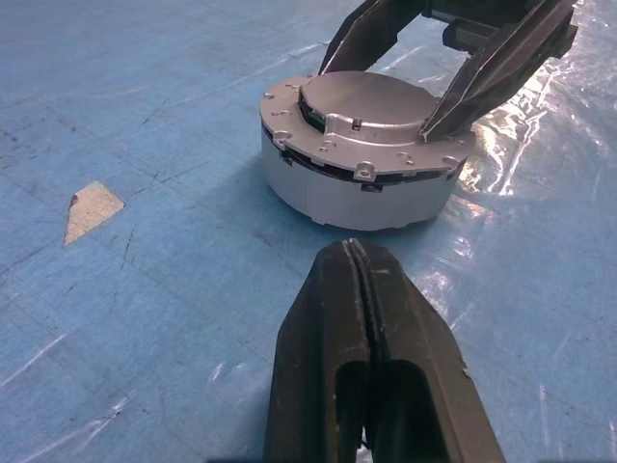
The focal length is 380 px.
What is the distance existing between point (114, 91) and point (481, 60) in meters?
0.215

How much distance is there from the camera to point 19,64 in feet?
0.851

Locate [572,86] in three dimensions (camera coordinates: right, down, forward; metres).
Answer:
(0.202, -0.111, 0.296)

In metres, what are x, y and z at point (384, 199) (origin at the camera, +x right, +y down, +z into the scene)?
(0.027, -0.011, 0.145)

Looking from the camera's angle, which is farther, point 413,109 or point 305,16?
point 305,16

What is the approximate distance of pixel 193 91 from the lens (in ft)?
0.812

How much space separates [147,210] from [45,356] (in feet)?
0.232

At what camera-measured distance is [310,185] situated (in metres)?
0.147

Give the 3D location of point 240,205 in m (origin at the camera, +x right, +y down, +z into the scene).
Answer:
(-0.033, -0.011, 0.177)

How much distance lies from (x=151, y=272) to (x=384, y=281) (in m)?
0.108

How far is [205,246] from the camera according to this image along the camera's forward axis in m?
0.160

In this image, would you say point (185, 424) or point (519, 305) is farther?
point (519, 305)

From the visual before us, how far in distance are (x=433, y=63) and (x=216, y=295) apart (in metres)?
0.269

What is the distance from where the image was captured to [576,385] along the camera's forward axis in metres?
0.130

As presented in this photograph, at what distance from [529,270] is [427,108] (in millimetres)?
83

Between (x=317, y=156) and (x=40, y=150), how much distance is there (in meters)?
0.153

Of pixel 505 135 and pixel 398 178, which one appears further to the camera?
pixel 505 135

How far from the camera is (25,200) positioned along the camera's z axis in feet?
0.553

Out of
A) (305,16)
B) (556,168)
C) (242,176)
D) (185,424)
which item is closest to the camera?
(185,424)

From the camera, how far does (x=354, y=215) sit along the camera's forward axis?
15.0cm

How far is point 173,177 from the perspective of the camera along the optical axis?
0.611 ft

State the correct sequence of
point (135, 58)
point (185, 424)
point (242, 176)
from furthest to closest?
point (135, 58)
point (242, 176)
point (185, 424)

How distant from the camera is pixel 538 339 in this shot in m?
0.142
